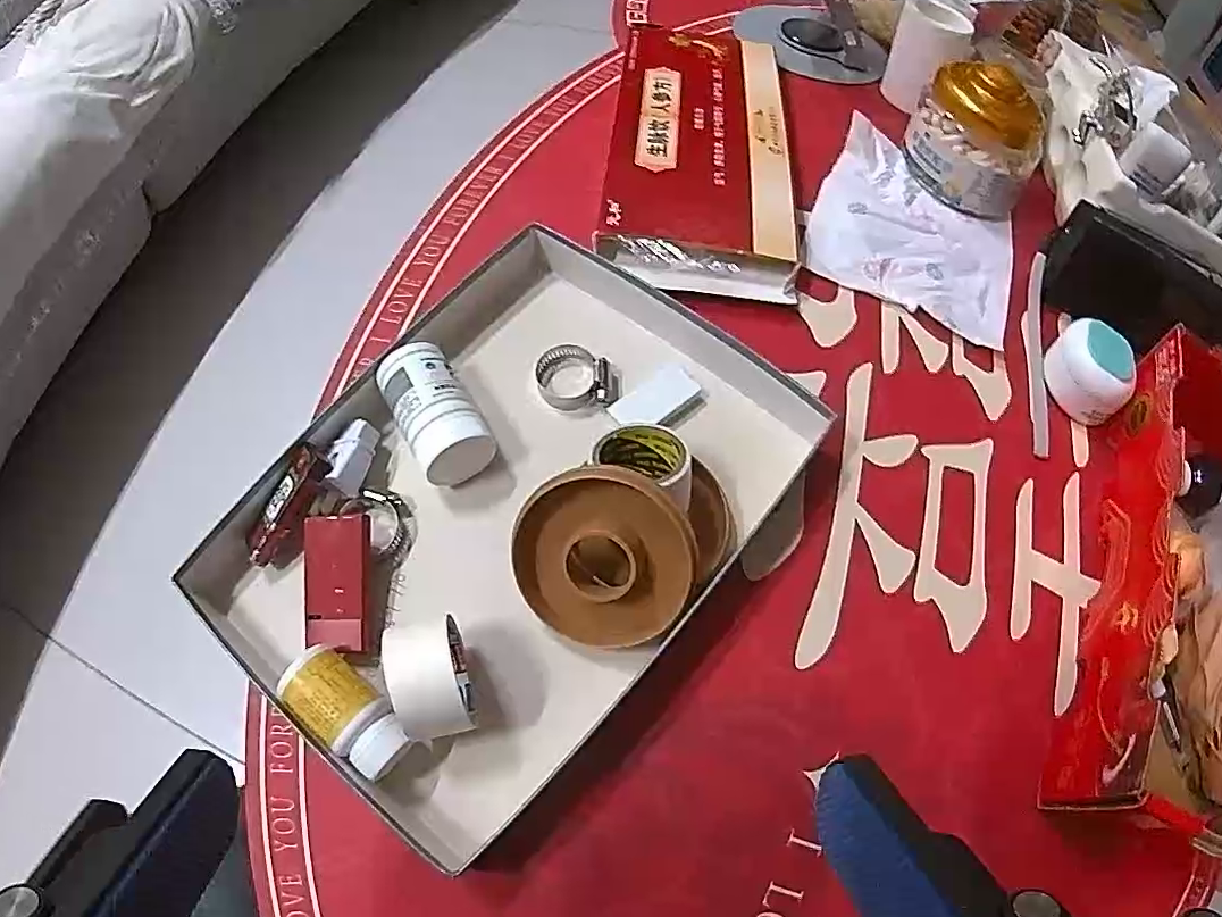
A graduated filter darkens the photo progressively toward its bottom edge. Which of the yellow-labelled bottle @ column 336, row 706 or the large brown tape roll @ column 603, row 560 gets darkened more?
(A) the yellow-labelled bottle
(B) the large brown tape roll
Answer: A
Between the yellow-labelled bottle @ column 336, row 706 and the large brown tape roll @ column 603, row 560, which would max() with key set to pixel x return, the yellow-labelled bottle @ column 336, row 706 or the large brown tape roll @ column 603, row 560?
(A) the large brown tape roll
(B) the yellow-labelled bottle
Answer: A
